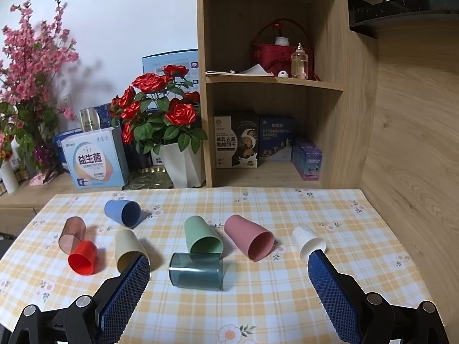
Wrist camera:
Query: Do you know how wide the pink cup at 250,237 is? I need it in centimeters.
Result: It measures about 6.3 cm.
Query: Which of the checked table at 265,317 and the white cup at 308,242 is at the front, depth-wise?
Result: The checked table is in front.
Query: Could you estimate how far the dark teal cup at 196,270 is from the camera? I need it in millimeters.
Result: About 356 mm from the camera.
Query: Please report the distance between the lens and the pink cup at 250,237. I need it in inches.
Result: It's 16.4 in away.
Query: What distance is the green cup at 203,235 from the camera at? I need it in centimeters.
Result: It's about 41.2 cm away.
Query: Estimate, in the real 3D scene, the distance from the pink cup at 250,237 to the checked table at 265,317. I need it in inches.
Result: Estimated: 6.2 in.
